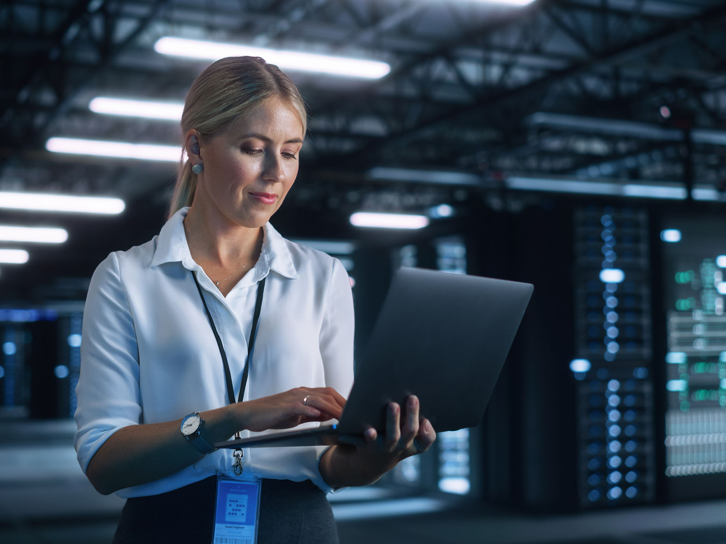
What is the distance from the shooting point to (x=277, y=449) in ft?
4.13

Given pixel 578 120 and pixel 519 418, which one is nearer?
pixel 519 418

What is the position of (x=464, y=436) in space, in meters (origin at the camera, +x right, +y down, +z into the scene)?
(0.89, 1.46, 7.49)

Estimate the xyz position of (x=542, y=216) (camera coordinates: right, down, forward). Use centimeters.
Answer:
(151, -47, 712)

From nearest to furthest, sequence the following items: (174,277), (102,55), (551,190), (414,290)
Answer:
(414,290), (174,277), (102,55), (551,190)

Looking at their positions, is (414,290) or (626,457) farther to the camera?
(626,457)

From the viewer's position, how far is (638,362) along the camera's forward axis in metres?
7.05

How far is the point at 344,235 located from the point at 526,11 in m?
4.04

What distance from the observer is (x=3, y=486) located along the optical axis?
9007 millimetres

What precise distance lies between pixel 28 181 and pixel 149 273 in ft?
64.7

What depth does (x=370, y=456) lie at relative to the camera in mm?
1195

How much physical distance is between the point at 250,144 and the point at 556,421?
19.6ft

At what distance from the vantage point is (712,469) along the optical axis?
23.8 feet

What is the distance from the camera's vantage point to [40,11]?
9.64 meters

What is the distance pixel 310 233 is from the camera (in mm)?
8225

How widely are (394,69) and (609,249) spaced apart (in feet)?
21.3

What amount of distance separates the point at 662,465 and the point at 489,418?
56.8 inches

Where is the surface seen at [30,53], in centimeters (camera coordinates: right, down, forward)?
(-479, -315, 1206)

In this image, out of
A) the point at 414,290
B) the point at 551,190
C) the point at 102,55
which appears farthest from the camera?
the point at 551,190

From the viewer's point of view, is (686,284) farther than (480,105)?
No

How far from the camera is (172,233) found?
1.33 meters

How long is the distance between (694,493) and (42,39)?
25.5 ft

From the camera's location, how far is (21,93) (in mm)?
11715
